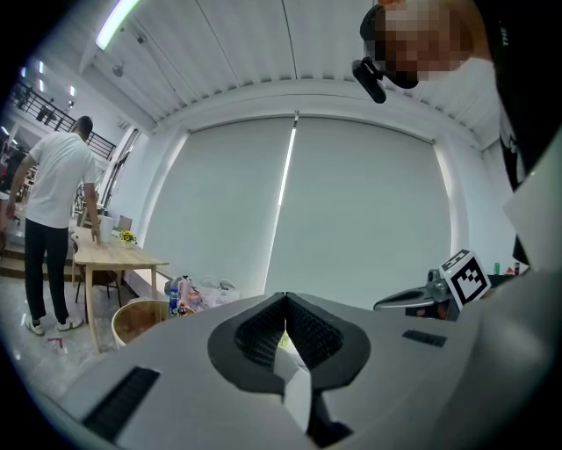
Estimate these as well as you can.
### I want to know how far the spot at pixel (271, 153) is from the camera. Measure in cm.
122.8 cm

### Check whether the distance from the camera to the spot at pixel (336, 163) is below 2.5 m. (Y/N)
Y

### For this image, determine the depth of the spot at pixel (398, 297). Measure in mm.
164 mm

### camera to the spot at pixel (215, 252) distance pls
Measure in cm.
115.6 cm

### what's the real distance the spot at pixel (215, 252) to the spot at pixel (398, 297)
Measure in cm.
129.5 cm

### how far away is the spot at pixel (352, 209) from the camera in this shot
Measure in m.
0.990 m

